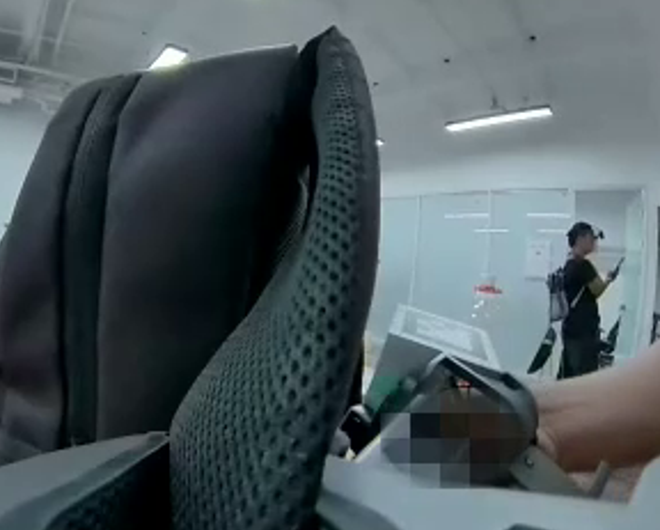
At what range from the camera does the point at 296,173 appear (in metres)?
0.141

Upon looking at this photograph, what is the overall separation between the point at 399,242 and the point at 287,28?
3.747 m

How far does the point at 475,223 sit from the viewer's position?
551.7cm

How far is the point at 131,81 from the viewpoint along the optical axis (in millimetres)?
122

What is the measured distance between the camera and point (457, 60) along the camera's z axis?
4321 mm

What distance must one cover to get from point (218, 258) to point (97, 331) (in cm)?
5.6

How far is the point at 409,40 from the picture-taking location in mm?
3908

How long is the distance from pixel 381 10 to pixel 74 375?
429.4cm

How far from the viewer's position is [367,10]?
3.368 meters

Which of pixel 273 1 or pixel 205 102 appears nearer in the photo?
pixel 205 102

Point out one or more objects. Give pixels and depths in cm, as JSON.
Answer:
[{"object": "backpack", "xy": [122, 276], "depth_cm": 10.7}]

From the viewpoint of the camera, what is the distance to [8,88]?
2.479m

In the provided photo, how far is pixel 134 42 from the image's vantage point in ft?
10.492

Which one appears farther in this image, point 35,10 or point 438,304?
point 438,304

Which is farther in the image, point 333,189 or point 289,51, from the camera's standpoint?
point 289,51

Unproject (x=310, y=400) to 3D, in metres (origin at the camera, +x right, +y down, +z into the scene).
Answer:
(-0.003, 0.032, 0.081)

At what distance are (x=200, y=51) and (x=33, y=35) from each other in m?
1.991

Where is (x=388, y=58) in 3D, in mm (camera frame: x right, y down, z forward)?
(883, -2546, 4266)
